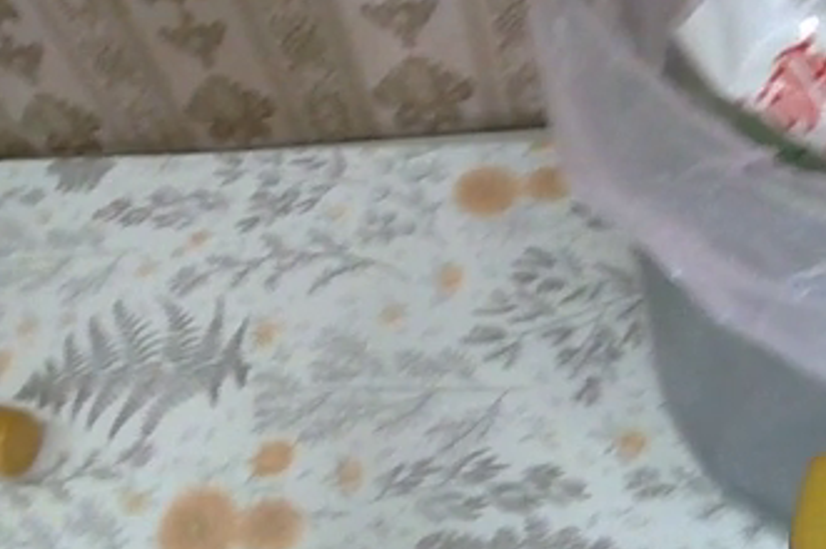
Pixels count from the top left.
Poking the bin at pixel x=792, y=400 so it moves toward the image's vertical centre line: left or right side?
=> right
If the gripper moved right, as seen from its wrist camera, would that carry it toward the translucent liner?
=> yes
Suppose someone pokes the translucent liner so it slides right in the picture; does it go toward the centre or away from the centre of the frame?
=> away from the centre
